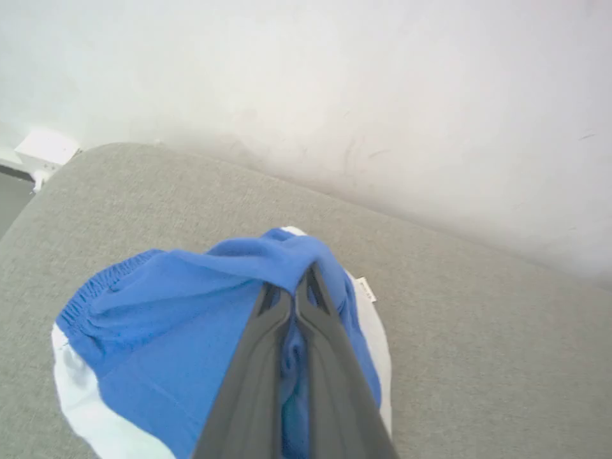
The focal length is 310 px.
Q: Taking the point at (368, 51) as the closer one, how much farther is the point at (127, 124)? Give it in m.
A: The point at (127, 124) is farther by 0.195 m.
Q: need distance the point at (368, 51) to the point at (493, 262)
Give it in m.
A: That's roughly 0.285 m.
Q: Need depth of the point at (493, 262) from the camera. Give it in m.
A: Roughly 0.382 m.
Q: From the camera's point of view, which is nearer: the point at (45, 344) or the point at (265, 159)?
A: The point at (45, 344) is nearer the lens.
